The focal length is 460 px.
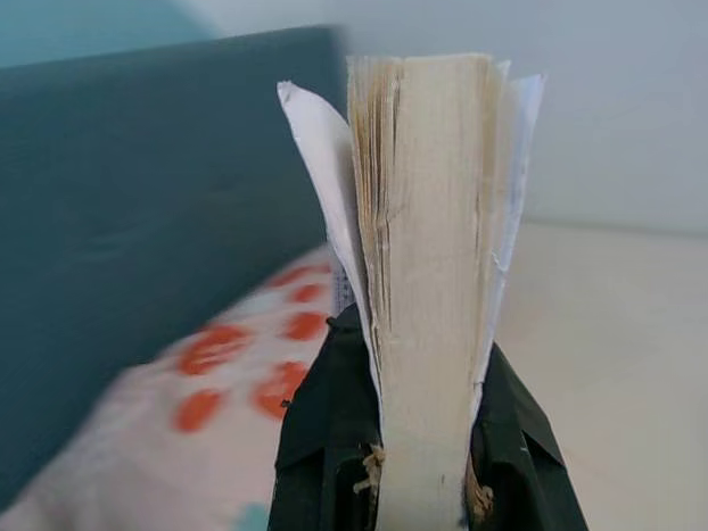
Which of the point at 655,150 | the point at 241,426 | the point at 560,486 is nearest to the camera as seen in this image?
the point at 560,486

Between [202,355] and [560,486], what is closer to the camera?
[560,486]

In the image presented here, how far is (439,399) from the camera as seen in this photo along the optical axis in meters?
0.067

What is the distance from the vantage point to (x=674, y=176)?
31.89 inches

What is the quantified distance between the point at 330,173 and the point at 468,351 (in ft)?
0.121

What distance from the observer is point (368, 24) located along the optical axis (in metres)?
0.915

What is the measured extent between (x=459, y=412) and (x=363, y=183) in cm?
3.8

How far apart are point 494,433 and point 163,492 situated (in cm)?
44.1

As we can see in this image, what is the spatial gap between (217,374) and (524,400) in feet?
1.575

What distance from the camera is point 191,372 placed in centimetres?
51.8

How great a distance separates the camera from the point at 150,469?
17.25 inches

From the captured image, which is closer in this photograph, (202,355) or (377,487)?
(377,487)

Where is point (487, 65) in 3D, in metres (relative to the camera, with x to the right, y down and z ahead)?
(0.022, -0.033, 0.076)

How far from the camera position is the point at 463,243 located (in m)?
0.073

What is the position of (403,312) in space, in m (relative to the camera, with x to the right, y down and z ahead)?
(0.007, 0.007, 0.070)

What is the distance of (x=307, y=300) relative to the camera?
60.4 cm

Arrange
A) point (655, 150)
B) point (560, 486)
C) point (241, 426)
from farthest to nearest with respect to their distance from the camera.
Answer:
point (655, 150), point (241, 426), point (560, 486)

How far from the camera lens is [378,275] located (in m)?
0.072

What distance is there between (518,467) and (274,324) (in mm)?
523

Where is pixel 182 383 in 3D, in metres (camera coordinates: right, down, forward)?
(-0.186, 0.129, 0.505)

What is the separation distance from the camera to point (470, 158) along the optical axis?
0.244 feet

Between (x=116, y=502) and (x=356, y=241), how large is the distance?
1.565ft

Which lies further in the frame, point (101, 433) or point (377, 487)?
point (101, 433)
